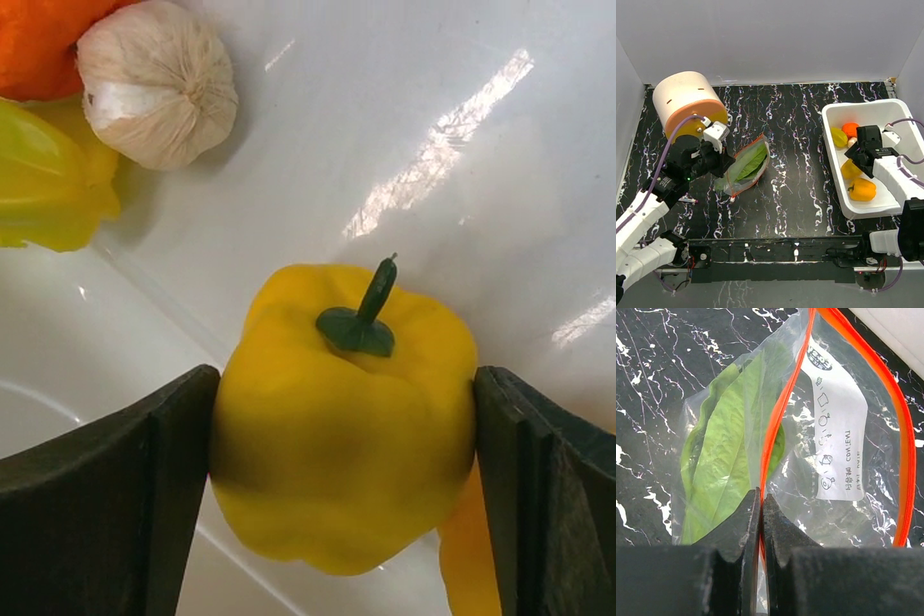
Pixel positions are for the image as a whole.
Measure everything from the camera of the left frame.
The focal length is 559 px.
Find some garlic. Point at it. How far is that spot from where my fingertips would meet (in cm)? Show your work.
Where the fingertips would meet: at (347, 377), depth ≈ 14.9 cm
Garlic: at (157, 80), depth ≈ 16.2 cm
Forward = object depth - fingertip depth = 16.2 - 14.9 = 1.3 cm
Right of the fingertips ≈ -5.6 cm
Down from the fingertips ≈ -8.5 cm
Straight-line distance = sqrt(forward^2 + right^2 + down^2) = sqrt(1.3^2 + (-5.6)^2 + (-8.5)^2) = 10.3 cm
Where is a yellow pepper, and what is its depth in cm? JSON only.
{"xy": [340, 451], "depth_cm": 12.0}
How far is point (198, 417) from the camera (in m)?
0.128
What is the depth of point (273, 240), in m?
0.204
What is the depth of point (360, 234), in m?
0.198
